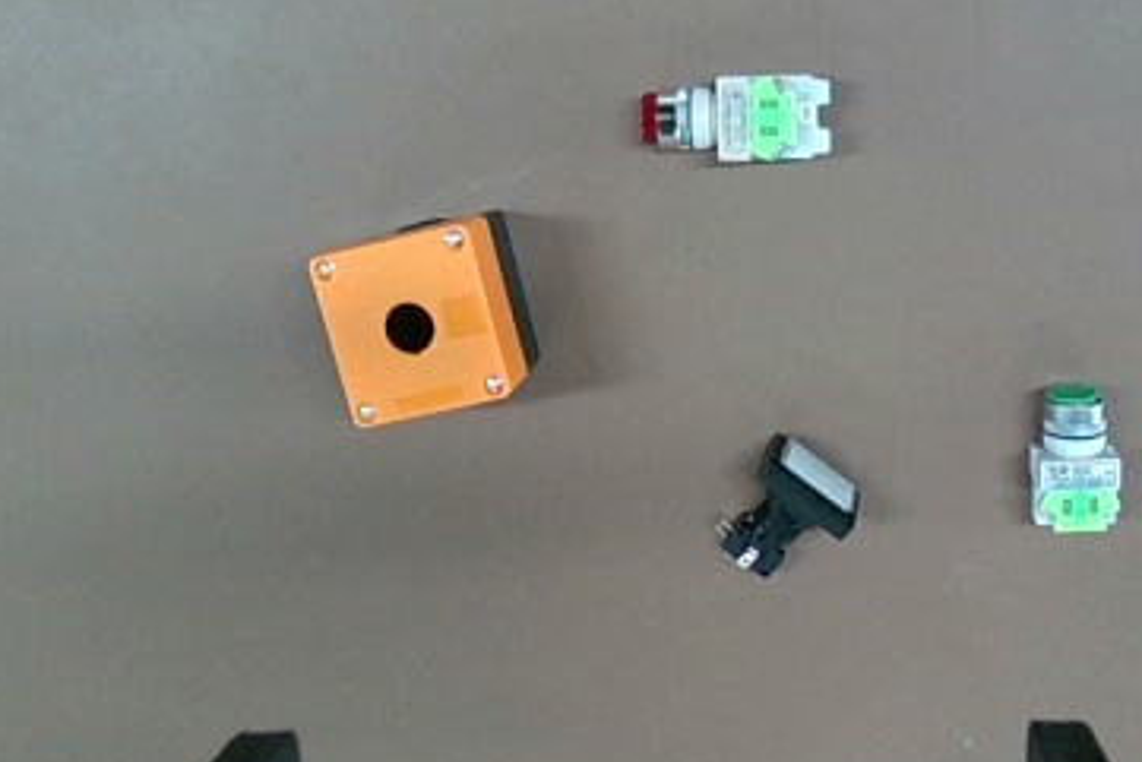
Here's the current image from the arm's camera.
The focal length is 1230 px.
<question>how wide would u say the orange box is
A: 2.7 centimeters
B: 8.3 centimeters
C: 4.7 centimeters
D: 14.5 centimeters</question>
<answer>B</answer>
<question>Where along the depth axis is the orange box, counting from the camera?
A: 51.5 centimeters
B: 25.4 centimeters</question>
<answer>A</answer>
